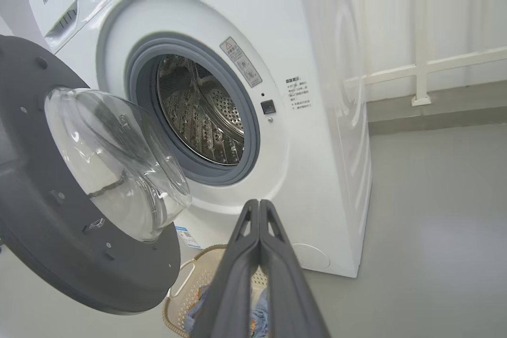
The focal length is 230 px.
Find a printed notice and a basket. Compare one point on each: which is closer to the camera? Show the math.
Printed notice: at (230, 47), depth ≈ 34.5 cm
Basket: at (180, 301), depth ≈ 54.2 cm
Depths: 34.5 < 54.2
Closer: printed notice
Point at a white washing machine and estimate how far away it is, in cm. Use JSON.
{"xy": [234, 67], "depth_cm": 36.3}
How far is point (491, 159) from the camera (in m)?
0.69
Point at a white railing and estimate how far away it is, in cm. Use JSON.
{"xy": [426, 66], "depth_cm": 86.3}
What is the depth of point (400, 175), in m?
0.78
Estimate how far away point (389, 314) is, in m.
0.46
